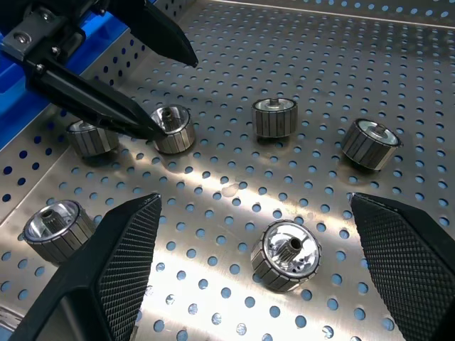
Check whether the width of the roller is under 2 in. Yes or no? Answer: yes
